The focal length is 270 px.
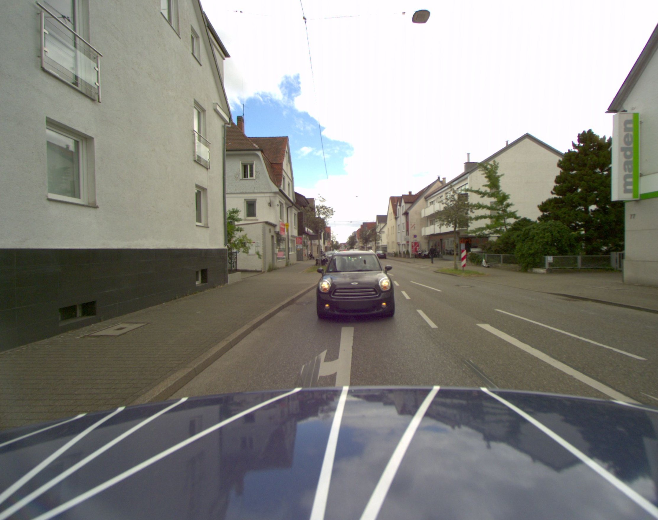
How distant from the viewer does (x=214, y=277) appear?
35.4 feet

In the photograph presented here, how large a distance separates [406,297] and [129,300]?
25.1 feet

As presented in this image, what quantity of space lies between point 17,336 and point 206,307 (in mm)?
3732

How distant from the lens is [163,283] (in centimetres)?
780

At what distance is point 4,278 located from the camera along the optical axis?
14.1 ft

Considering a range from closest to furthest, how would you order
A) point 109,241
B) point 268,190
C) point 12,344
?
1. point 12,344
2. point 109,241
3. point 268,190

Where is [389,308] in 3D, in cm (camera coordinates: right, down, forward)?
(135, 107, 587)

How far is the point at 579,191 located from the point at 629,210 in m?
8.02

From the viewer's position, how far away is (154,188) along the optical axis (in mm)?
7463

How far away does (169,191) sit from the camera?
8.06 metres

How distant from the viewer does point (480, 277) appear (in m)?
14.1

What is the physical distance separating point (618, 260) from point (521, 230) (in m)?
4.63

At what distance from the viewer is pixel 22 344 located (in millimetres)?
4501

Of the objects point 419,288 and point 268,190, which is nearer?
point 419,288

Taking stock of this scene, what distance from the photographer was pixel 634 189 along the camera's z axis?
8741 millimetres

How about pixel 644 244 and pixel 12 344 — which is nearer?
pixel 12 344

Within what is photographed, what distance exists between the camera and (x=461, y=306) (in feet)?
24.5

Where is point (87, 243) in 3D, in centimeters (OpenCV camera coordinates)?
(-469, -33, 558)

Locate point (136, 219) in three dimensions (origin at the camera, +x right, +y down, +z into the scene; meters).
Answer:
(-4.63, -0.99, 6.83)

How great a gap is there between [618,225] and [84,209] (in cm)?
2150

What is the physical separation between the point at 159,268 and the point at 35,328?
3075 mm

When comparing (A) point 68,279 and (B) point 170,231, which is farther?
(B) point 170,231

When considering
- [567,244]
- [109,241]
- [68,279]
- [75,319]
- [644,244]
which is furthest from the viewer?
[567,244]
